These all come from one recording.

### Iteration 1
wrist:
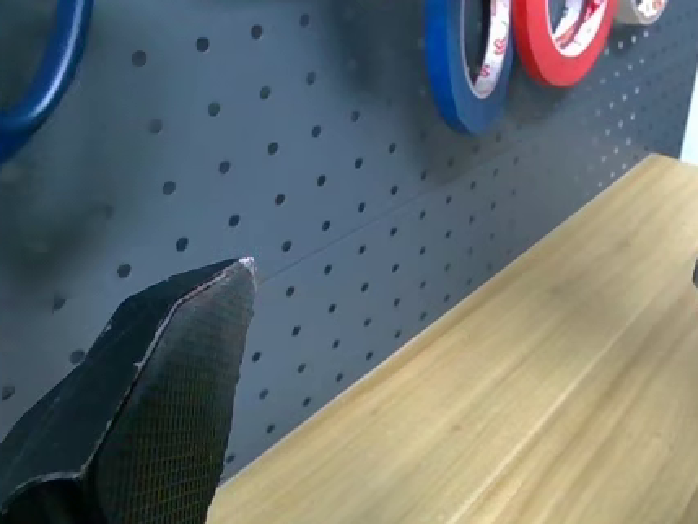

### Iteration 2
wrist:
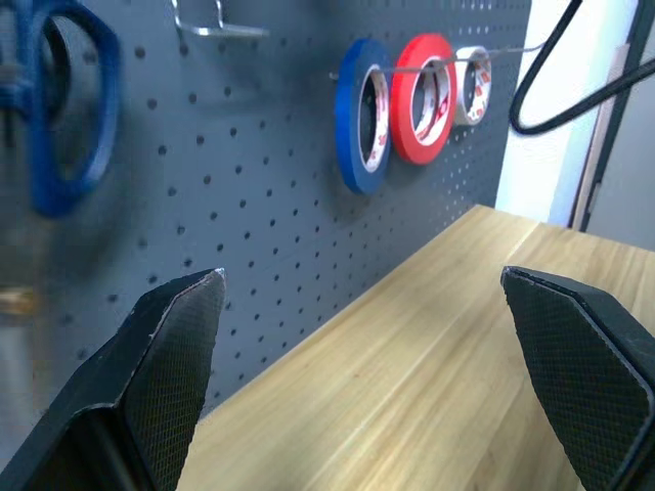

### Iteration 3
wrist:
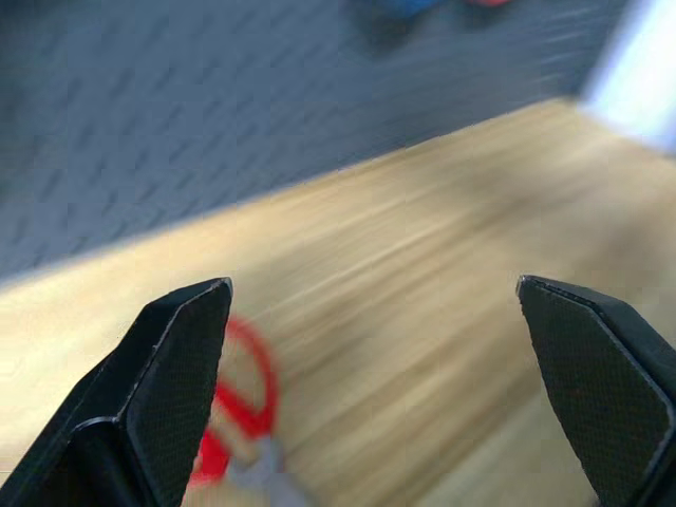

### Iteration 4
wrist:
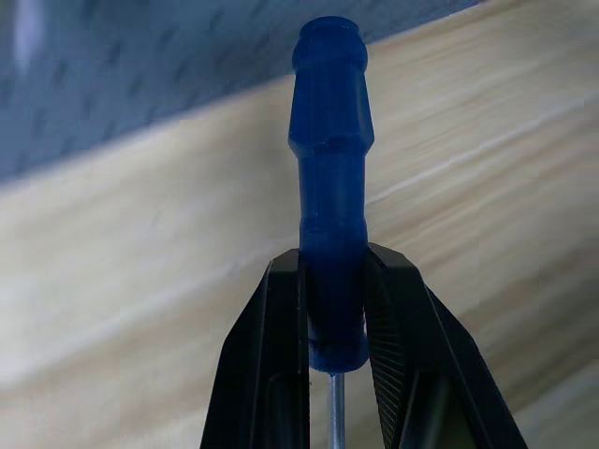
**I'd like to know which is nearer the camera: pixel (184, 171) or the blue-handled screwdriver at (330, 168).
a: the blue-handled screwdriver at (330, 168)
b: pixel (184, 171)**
a

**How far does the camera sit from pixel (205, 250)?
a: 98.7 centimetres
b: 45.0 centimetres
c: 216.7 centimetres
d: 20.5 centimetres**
d

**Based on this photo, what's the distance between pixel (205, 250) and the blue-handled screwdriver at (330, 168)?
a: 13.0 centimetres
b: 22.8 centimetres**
a

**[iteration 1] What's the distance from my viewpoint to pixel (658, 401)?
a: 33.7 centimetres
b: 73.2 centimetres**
a

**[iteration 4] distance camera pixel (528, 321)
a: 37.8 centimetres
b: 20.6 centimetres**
b

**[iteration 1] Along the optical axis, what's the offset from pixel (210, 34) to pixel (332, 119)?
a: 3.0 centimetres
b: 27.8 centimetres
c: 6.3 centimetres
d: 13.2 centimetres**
c

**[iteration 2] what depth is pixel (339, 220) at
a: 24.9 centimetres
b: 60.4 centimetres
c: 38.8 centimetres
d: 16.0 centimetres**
c

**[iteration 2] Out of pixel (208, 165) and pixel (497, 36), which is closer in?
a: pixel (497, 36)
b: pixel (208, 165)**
b

